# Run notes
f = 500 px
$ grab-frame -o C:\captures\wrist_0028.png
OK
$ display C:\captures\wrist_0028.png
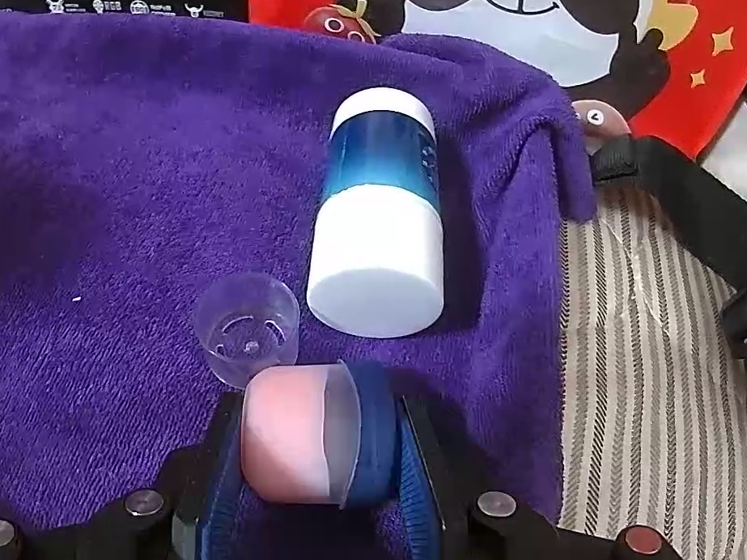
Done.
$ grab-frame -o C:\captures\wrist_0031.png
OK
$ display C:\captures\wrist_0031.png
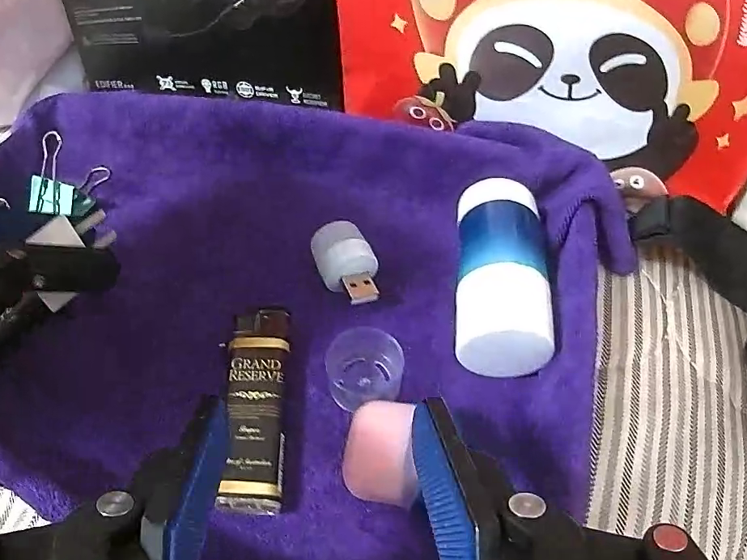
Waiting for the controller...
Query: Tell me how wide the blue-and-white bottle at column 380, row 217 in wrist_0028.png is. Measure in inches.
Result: Side to side, the width of the blue-and-white bottle at column 380, row 217 in wrist_0028.png is about 1.3 in.
